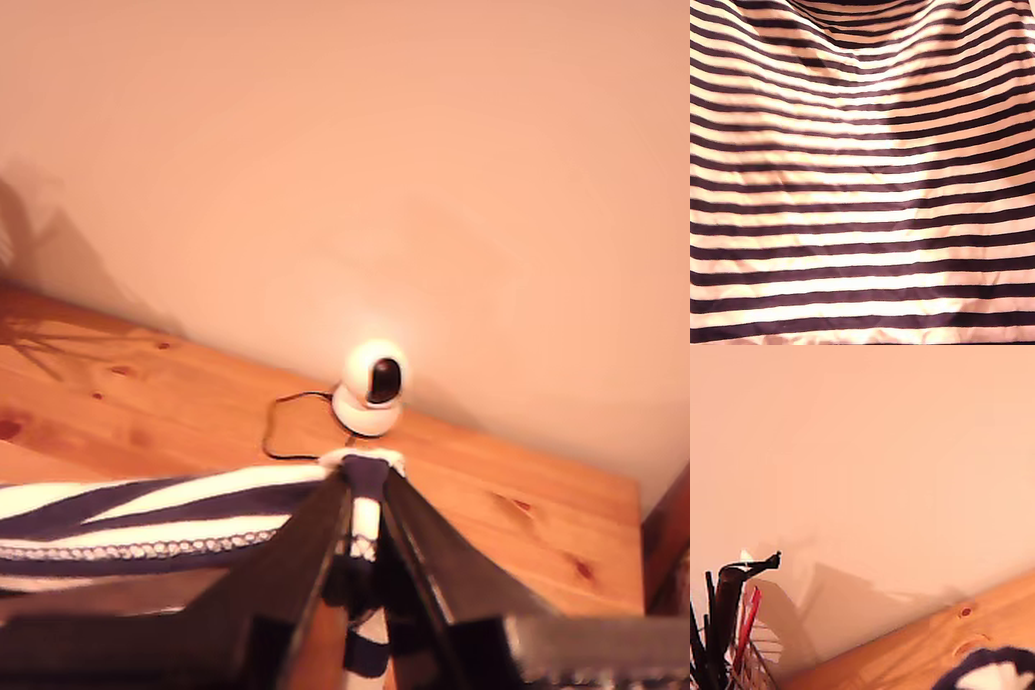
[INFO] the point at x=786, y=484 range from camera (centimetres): 76.9
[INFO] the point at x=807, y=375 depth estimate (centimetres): 71.0
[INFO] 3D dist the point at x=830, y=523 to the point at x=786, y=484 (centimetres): 7.6
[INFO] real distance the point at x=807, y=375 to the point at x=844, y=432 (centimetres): 7.6
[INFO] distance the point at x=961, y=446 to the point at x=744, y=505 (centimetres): 26.1
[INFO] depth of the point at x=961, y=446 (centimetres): 78.7
